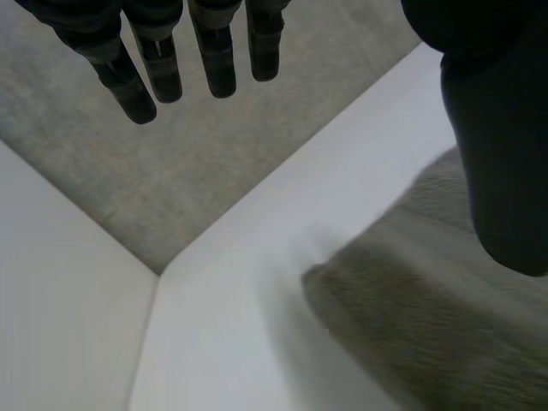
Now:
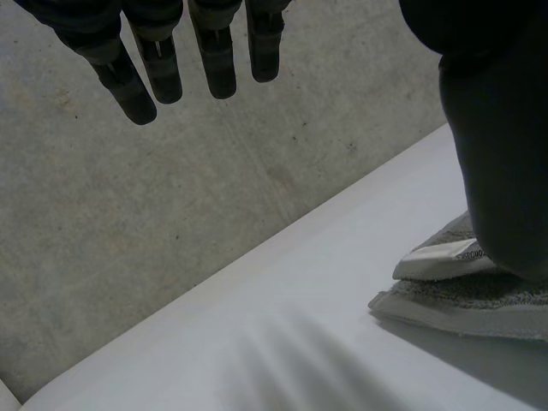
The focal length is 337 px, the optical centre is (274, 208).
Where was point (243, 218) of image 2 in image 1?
[331, 77]
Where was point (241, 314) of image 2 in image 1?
[375, 161]
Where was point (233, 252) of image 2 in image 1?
[324, 116]
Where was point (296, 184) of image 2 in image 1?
[387, 27]
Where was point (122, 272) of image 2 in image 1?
[217, 151]
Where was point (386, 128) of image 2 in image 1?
out of view
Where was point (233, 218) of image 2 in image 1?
[320, 79]
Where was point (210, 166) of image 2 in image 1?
[288, 18]
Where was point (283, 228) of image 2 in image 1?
[376, 83]
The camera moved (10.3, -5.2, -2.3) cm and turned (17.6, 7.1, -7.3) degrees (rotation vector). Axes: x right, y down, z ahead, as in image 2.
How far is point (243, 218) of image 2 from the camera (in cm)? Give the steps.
Same point in image 1: (331, 77)
Lens distortion: small
Without the rotation = (331, 77) rotated by (-17.6, -7.1, 7.3) degrees = (295, 192)
Parallax in x = 295 − 243 = 52 px
Pixels from centre = 295 − 274 = 21 px
Depth = (focal length × move right − pixels from centre × move ahead) / parallax = (337 × 10.3 − 21 × (-2.3)) / 52 = (3471.1 − (-48.3)) / 52 = 3519.4 / 52 = 67.7 cm
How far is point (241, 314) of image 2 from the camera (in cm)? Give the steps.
Same point in image 1: (375, 161)
Lens distortion: small
Without the rotation = (375, 161) rotated by (-17.6, -7.1, 7.3) degrees = (330, 275)
Parallax in x = 330 − 241 = 89 px
Pixels from centre = 330 − 274 = 56 px
Depth = (focal length × move right − pixels from centre × move ahead) / parallax = (337 × 10.3 − 56 × (-2.3)) / 89 = (3471.1 − (-128.8)) / 89 = 3599.9 / 89 = 40.4 cm
